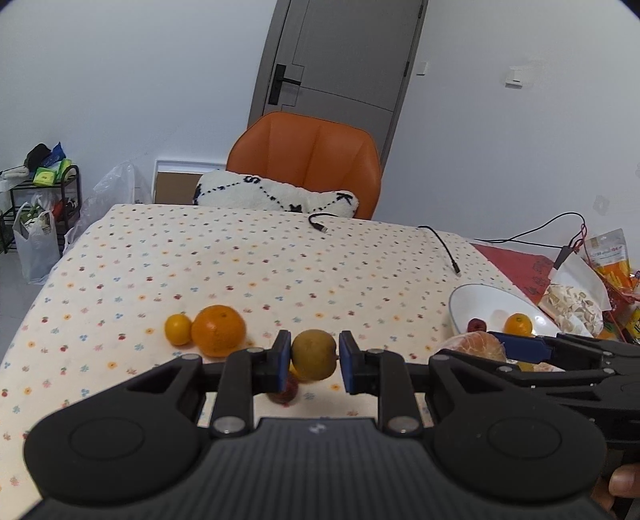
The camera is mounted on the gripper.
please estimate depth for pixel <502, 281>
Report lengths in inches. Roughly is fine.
It's 19 inches away.
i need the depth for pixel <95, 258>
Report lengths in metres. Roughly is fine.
It's roughly 0.28 metres from the lens.
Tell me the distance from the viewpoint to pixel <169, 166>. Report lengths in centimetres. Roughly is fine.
It's about 144 centimetres away.
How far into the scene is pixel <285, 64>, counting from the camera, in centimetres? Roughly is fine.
I'd say 134 centimetres.
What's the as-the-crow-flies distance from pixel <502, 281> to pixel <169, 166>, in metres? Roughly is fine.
About 1.62 metres.
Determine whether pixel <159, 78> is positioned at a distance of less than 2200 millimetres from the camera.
Yes.
